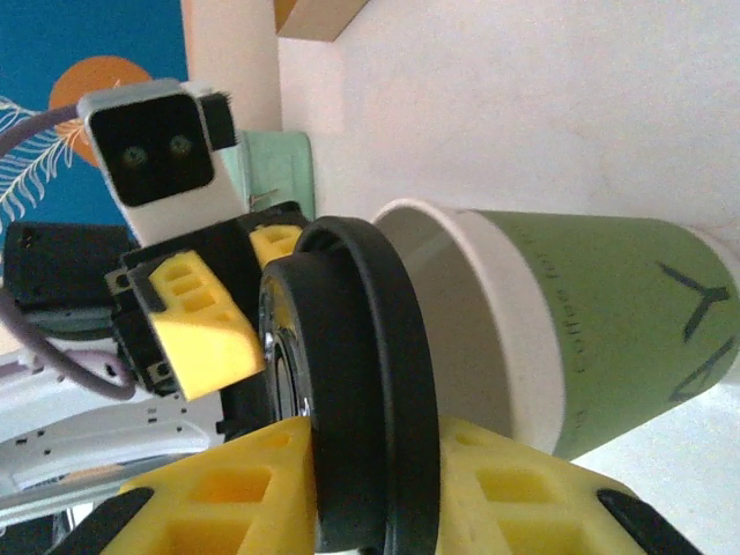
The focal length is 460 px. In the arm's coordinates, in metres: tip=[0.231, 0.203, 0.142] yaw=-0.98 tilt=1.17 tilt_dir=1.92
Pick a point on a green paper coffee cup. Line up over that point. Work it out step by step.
Green paper coffee cup: at (574, 326)
Going straight down, the gripper lands at: (660, 368)
Offset right in the image ≈ 0.003 m
Offset up in the image ≈ 0.019 m
Image right, in the arm's axes = (cos(yaw), sin(yaw)) = (cos(-0.98), sin(-0.98)) = (0.557, -0.830)
Image up, in the arm's axes = (-sin(yaw), cos(yaw)) = (0.830, 0.557)
Move = offset right × image right + offset up × image up = 0.003 × (0.557, -0.830) + 0.019 × (0.830, 0.557) = (0.017, 0.008) m
Target = tip + move = (0.231, 0.203) + (0.017, 0.008) = (0.248, 0.211) m
Distance to move = √(0.017² + 0.008²) = 0.019 m
Lined up to begin with (within 0.02 m)? 0.019 < 0.02, so yes
